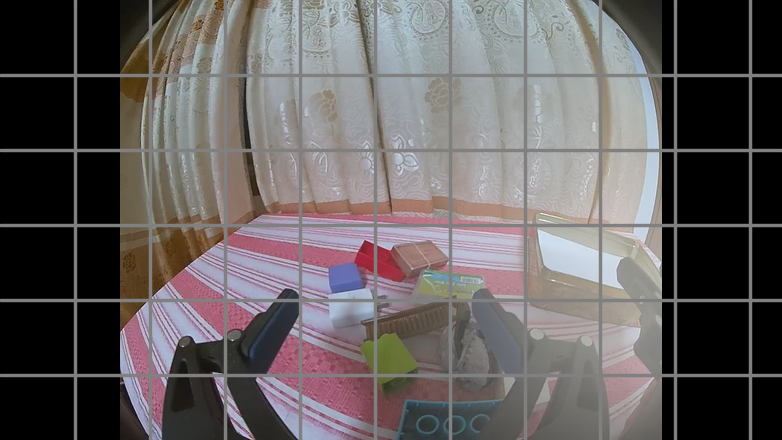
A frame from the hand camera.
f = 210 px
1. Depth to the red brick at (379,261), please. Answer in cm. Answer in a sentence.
The estimated depth of the red brick at (379,261) from the camera is 24.9 centimetres.
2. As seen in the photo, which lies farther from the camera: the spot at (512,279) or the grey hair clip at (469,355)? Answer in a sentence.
For the spot at (512,279) versus the grey hair clip at (469,355), the deeper object is the spot at (512,279).
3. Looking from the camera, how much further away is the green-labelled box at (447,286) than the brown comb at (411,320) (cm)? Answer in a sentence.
Relative to the brown comb at (411,320), the green-labelled box at (447,286) is further back by 3.3 centimetres.
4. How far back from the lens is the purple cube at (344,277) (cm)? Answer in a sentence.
From the viewpoint of this photo, the purple cube at (344,277) is 24.1 centimetres away.
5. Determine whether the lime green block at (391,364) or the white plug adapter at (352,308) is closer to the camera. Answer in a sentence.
Comparing the lime green block at (391,364) with the white plug adapter at (352,308), the nearer to the camera is the lime green block.
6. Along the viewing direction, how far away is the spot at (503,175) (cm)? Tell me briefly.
The scene depth at the spot at (503,175) is 37.2 centimetres.
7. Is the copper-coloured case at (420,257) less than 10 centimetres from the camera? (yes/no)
No.
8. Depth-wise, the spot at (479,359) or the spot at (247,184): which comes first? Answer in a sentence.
Of the spot at (479,359) and the spot at (247,184), the shallower in depth is the spot at (479,359).
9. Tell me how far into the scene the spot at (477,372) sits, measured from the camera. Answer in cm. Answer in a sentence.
The estimated depth of the spot at (477,372) from the camera is 11.3 centimetres.
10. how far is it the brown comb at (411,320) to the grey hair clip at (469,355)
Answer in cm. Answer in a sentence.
The 3D distance between the brown comb at (411,320) and the grey hair clip at (469,355) comes to 6.5 centimetres.
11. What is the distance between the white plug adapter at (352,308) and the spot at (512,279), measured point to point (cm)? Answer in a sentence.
Between the white plug adapter at (352,308) and the spot at (512,279), the distance is 21.1 centimetres.
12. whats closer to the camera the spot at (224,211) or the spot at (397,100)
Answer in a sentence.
Depth-wise, of the spot at (224,211) and the spot at (397,100), the nearer is the spot at (397,100).
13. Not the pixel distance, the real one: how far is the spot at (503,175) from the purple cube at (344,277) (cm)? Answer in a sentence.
The real-world distance between the spot at (503,175) and the purple cube at (344,277) is approximately 36.8 centimetres.
